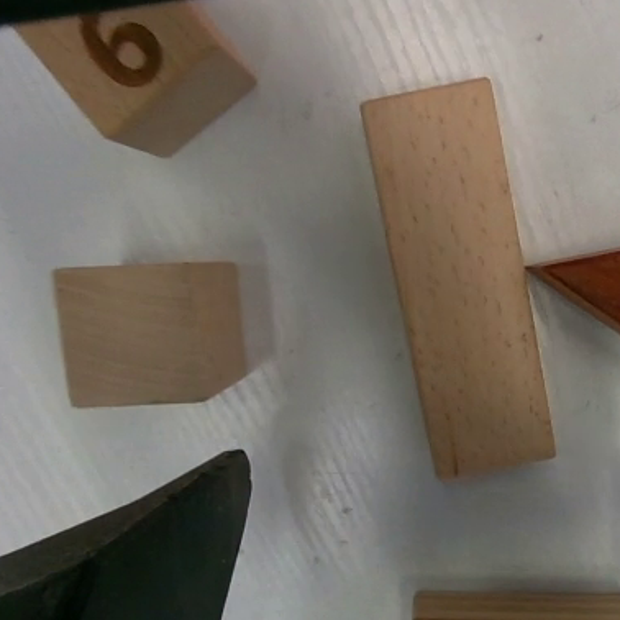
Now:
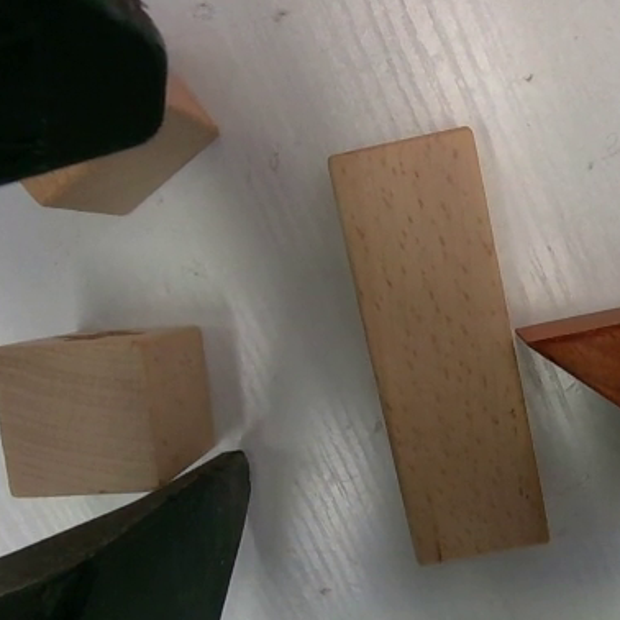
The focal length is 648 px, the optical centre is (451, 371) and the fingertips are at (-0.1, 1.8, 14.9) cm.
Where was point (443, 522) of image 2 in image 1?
[460, 438]
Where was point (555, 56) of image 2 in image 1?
[562, 18]
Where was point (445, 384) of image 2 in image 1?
[463, 310]
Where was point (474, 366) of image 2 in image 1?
[490, 294]
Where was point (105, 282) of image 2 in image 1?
[152, 219]
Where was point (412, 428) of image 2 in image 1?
[433, 350]
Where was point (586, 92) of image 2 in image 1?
[590, 51]
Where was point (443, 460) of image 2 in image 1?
[461, 380]
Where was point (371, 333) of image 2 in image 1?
[398, 263]
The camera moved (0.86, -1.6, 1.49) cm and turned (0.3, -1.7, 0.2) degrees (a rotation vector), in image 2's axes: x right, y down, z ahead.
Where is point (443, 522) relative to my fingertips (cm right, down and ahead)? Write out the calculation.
In image 1: (460, 438)
Lens distortion: small
Without the rotation = (460, 438) rotated by (-0.3, 1.7, -0.2) degrees = (479, 441)
Shift in y = 441 − 522 = -81 px
Pixels from centre = 441 − 371 = 70 px
Depth = (focal length × move down − pixels from centre × move ahead) ÷ shift = (648 × (-1.6) − 70 × 1.49) ÷ (-81) = (-1036.8 − 104.3) ÷ (-81) = -1141.1 ÷ (-81) = 14.1 cm
Right of the camera = (x − centre x) × depth ÷ focal length = (443 − 451) × 14.1 ÷ 648 = -0.2 cm
Down from the camera = (y − centre y) × depth ÷ focal length = (522 − 371) × 14.1 ÷ 648 = 3.3 cm
From the fingertips = (right, down, depth) − fingertips = (-0.2, 3.3, 14.1) − (-0.1, 1.8, 14.9) = (-0.1, 1.5, -0.8) cm
If I closed now, would that point be between the fingertips? yes
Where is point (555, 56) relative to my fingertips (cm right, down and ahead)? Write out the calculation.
In image 1: (562, 18)
Lens distortion: small
Without the rotation = (562, 18) rotated by (-0.3, 1.7, -0.2) degrees = (580, 20)
Shift in y = 20 − 56 = -36 px
Pixels from centre = 20 − 371 = -351 px
Depth = (focal length × move down − pixels from centre × move ahead) ÷ shift = (648 × (-1.6) − (-351) × 1.49) ÷ (-36) = (-1036.8 − (-522.99)) ÷ (-36) = -513.81 ÷ (-36) = 14.3 cm
Right of the camera = (x − centre x) × depth ÷ focal length = (555 − 451) × 14.3 ÷ 648 = 2.3 cm
Down from the camera = (y − centre y) × depth ÷ focal length = (56 − 371) × 14.3 ÷ 648 = -7.0 cm
From the fingertips = (right, down, depth) − fingertips = (2.3, -7.0, 14.3) − (-0.1, 1.8, 14.9) = (2.4, -8.8, -0.6) cm
If I closed now, would that point be between the fingertips? no
